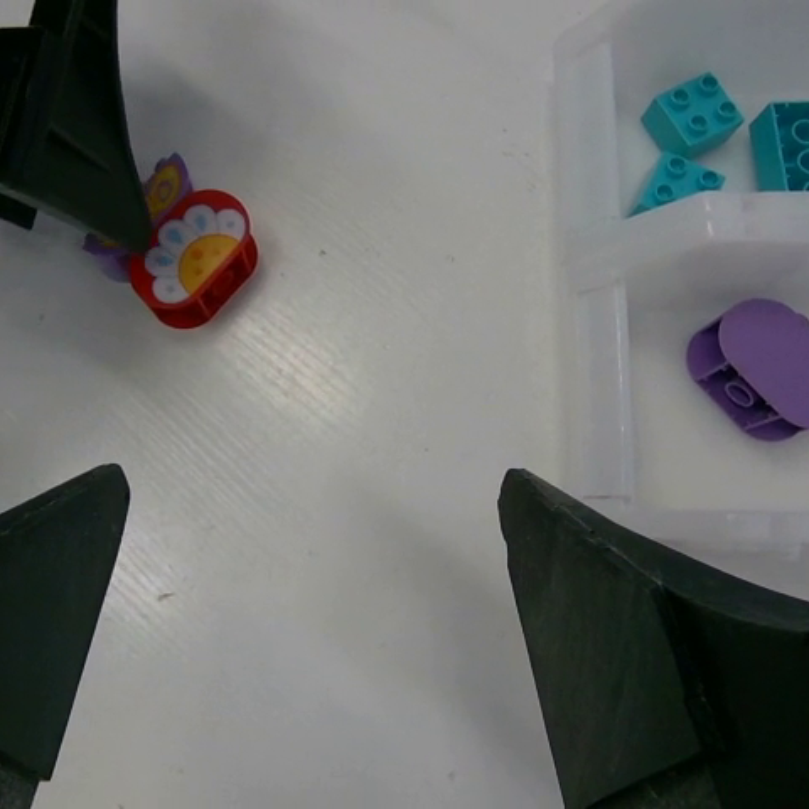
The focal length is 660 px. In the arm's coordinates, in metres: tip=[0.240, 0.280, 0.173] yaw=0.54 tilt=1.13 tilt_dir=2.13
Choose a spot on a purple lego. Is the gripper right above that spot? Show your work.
Purple lego: at (782, 383)
Where the gripper would land: (335, 527)
Error right in the picture ≈ 0.190 m
Error up in the picture ≈ 0.058 m
Picture right, in the arm's axes = (cos(yaw), sin(yaw)) = (cos(0.54), sin(0.54)) = (0.858, 0.514)
Picture up, in the arm's axes = (-sin(yaw), cos(yaw)) = (-0.514, 0.858)
Move = error right × picture right + error up × picture up = 0.190 × (0.858, 0.514) + 0.058 × (-0.514, 0.858) = (0.133, 0.147) m
New position = tip + move = (0.240, 0.280) + (0.133, 0.147) = (0.373, 0.427) m
Distance to move = √(0.133² + 0.147²) = 0.198 m
Lined up (within 0.02 m)? 0.198 ≥ 0.02, so no
